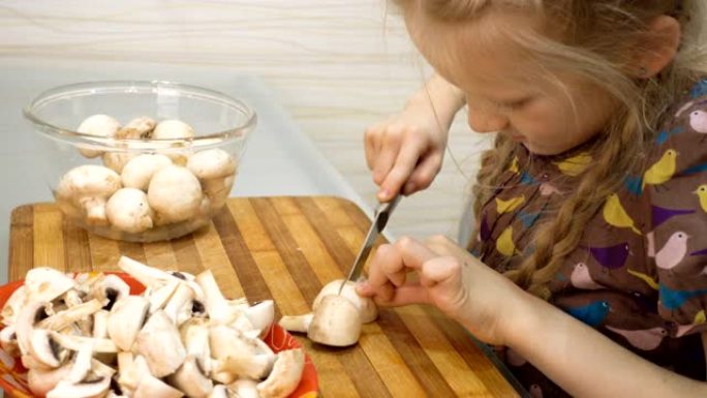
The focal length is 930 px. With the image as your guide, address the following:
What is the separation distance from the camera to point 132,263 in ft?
2.48

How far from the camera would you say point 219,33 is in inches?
56.3

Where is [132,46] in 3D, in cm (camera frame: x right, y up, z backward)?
(-33, 23, -139)

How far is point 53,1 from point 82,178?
0.55 metres

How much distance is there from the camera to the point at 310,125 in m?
1.56

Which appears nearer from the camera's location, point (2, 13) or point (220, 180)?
point (220, 180)

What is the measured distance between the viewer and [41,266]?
844mm

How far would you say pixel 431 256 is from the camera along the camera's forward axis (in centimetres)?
77

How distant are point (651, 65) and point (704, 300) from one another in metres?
0.20

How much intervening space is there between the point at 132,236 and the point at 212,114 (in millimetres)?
212

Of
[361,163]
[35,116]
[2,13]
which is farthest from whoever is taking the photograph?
[361,163]

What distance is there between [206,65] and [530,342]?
0.84 metres

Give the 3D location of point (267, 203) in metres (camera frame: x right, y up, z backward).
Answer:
(-0.10, 0.00, -1.04)

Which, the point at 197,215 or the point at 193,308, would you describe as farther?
the point at 197,215

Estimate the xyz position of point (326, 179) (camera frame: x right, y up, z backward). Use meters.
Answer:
(-0.03, 0.02, -1.14)

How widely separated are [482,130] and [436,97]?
12.1 inches

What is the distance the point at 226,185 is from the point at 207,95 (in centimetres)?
16

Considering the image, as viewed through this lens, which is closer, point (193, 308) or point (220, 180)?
point (193, 308)

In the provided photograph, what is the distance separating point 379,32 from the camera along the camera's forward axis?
153cm

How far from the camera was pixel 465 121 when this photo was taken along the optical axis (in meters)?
1.70

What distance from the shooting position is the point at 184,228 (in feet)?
3.07

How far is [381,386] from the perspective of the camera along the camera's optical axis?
2.34 feet

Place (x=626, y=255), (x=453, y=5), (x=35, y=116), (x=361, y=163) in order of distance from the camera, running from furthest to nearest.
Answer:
(x=361, y=163), (x=35, y=116), (x=626, y=255), (x=453, y=5)
